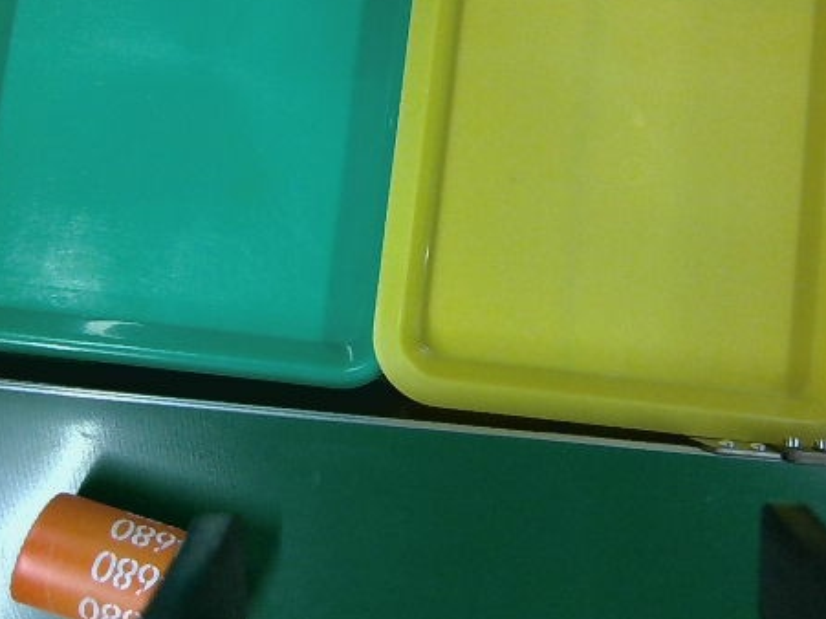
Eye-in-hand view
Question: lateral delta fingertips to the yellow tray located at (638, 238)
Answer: 9.9 cm right.

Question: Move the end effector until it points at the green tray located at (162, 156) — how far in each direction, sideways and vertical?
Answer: 15.9 cm left; 5.9 cm up.

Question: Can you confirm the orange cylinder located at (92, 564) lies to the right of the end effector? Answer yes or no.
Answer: No.

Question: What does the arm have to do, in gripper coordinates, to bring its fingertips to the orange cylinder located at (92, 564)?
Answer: 15.5 cm left; 10.7 cm down; 18.4 cm forward.

